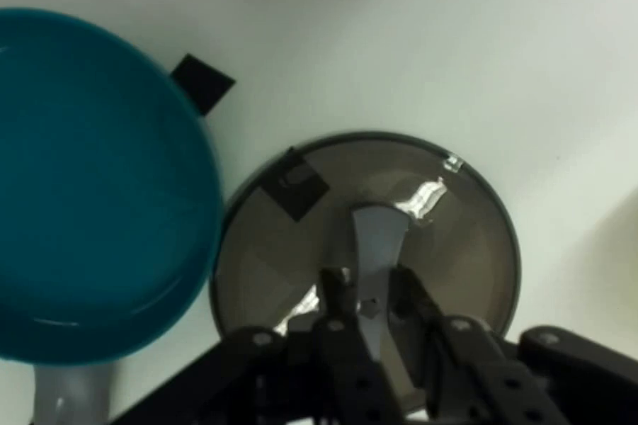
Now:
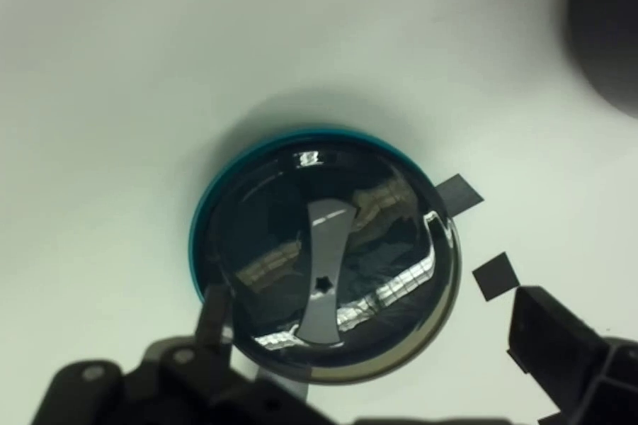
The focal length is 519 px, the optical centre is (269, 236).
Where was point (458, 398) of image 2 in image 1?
hidden
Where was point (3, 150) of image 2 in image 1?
out of view
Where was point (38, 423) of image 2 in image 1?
on the gripper
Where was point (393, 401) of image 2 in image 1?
hidden
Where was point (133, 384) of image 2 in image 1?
on the gripper
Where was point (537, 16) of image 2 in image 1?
out of view
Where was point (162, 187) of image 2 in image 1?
out of view
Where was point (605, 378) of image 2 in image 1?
on the gripper
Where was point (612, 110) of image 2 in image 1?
out of view
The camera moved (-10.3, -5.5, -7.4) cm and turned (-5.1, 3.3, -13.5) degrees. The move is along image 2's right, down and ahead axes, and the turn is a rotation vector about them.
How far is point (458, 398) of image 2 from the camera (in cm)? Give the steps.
Same point in image 1: hidden, so can't triangulate
Depth by eye ≈ 28.6 cm
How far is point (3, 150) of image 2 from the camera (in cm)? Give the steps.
Same point in image 1: out of view, so can't triangulate
Depth by eye ≈ 24.1 cm
